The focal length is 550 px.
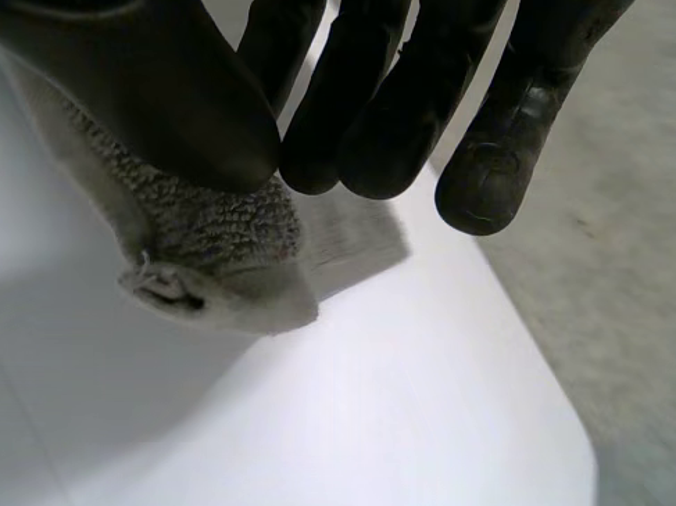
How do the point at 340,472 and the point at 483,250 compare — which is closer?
the point at 340,472

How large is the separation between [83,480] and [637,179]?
22.30 inches

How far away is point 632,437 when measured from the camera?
62.5cm

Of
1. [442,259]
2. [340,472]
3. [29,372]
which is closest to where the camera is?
[29,372]

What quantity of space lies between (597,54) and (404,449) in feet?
1.462

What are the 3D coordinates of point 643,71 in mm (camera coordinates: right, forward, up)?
(296, 540, 177)

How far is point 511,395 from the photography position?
19.73 inches

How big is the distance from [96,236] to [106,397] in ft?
0.219

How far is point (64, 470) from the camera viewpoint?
17.4 centimetres

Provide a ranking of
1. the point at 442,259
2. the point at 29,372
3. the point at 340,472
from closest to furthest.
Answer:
the point at 29,372 < the point at 340,472 < the point at 442,259

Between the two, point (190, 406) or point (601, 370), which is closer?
point (190, 406)

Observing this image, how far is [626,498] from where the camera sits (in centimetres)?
64.2

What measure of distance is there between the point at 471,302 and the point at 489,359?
6.0cm

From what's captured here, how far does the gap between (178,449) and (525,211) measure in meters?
0.505

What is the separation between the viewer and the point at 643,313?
0.591m

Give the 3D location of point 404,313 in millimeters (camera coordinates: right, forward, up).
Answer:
(49, 409, -45)

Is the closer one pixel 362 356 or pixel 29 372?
pixel 29 372

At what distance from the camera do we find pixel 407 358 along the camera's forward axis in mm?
380

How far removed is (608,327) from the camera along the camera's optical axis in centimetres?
60.9

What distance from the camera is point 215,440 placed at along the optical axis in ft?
0.741

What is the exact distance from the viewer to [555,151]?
59.0cm

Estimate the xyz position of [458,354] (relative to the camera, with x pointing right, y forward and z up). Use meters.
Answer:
(0.097, 0.451, -0.082)
